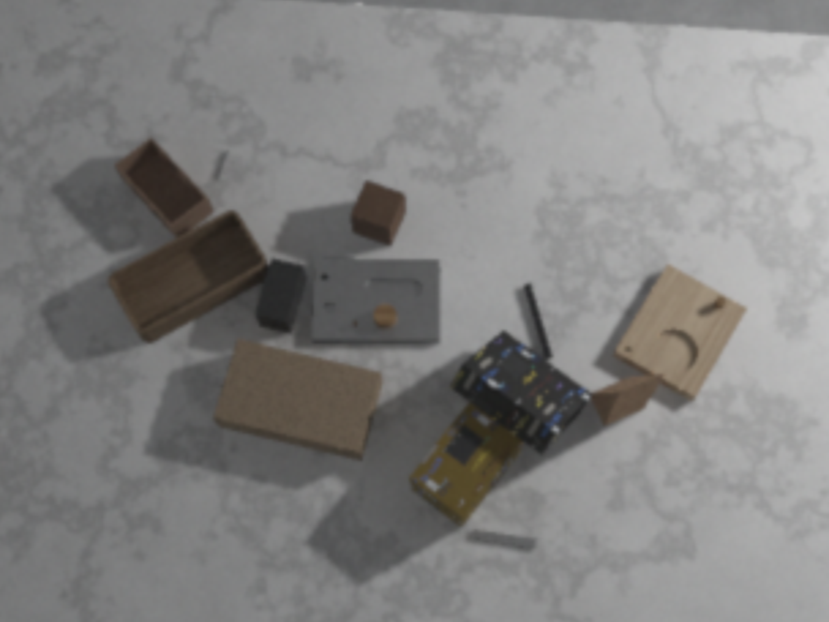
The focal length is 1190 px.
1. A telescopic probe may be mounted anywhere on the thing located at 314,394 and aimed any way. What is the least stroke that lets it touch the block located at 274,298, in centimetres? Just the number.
3
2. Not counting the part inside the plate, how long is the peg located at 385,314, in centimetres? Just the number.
1
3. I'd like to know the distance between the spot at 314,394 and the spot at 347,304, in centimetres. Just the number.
11
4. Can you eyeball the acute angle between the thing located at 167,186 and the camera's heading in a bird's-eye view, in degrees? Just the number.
38
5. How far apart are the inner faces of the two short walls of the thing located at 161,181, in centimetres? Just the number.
9
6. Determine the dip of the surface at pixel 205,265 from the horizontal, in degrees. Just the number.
0
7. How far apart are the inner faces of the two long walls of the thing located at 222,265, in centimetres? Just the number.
6
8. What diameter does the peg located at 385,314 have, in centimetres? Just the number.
2
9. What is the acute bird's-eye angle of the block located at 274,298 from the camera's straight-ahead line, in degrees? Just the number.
17
